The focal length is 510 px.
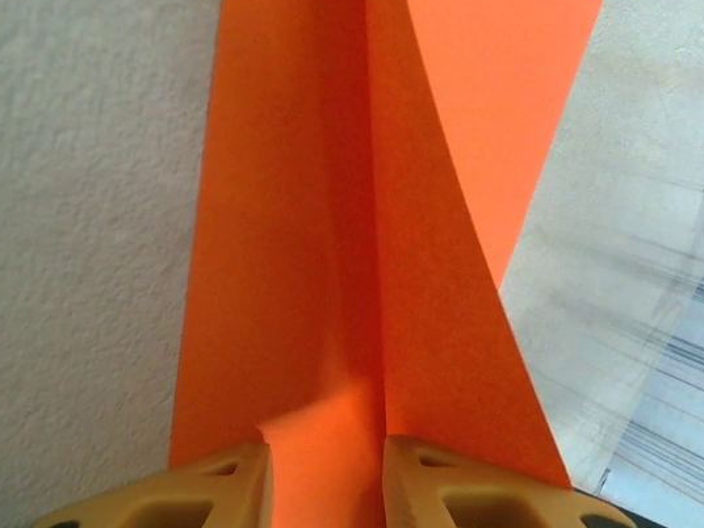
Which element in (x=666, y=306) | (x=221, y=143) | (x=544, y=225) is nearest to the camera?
(x=221, y=143)

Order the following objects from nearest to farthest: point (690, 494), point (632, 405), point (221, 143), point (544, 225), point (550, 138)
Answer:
point (221, 143), point (550, 138), point (544, 225), point (632, 405), point (690, 494)

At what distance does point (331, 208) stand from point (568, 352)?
0.198 m

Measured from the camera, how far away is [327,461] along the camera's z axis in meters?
0.104

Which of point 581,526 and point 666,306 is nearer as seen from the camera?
point 581,526

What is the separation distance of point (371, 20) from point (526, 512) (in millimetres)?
68

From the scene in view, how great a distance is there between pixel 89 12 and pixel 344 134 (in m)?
0.038

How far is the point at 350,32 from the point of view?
0.069 meters

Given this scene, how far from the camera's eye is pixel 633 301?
312 mm

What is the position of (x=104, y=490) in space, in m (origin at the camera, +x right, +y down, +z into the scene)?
(-0.034, 0.032, 0.068)

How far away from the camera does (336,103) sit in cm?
7.2

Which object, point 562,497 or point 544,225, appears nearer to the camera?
point 562,497

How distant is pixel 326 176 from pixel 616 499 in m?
0.728

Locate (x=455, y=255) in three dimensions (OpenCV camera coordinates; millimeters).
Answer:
(14, -1, 72)

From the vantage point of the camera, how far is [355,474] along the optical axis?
0.113 meters

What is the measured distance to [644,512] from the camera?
24.76 inches

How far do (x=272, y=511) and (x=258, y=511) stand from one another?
0.020 metres

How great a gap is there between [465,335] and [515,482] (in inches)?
0.85

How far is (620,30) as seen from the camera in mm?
141

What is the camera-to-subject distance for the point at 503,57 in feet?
0.337

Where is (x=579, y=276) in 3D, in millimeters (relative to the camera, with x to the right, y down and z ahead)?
(88, 5, 204)

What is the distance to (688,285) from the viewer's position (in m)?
0.497

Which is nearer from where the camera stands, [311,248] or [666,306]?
[311,248]
